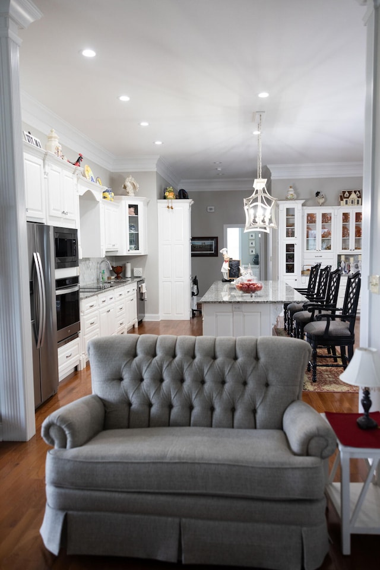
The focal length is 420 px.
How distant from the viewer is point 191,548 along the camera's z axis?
5.95 ft

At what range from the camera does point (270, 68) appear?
12.7 feet

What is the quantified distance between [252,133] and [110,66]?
8.96 feet

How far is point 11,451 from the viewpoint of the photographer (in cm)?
290

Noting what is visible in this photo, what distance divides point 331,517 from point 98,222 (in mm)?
5042

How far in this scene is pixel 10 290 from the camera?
117 inches

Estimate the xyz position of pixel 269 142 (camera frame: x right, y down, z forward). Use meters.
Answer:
(1.25, -2.24, 6.59)

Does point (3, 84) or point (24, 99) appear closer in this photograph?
point (3, 84)

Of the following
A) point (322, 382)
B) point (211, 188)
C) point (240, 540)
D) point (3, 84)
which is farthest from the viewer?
point (211, 188)

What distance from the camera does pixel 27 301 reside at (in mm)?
3102

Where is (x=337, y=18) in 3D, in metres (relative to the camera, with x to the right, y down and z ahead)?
(1.08, -1.96, 3.08)

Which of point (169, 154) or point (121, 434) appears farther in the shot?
point (169, 154)

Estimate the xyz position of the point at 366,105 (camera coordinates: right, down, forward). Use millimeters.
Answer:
(1087, -1101, 2578)

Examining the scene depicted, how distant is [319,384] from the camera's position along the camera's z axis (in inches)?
168

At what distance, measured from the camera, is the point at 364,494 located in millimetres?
1889

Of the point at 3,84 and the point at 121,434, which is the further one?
the point at 3,84

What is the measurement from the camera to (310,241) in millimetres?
8414

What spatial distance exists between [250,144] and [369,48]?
421 cm

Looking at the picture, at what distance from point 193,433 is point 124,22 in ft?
9.48

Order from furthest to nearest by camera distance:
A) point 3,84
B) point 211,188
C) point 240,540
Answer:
point 211,188 > point 3,84 > point 240,540

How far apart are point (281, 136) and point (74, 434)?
5.50 meters

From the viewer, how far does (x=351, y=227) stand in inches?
327

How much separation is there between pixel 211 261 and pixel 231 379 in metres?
8.17
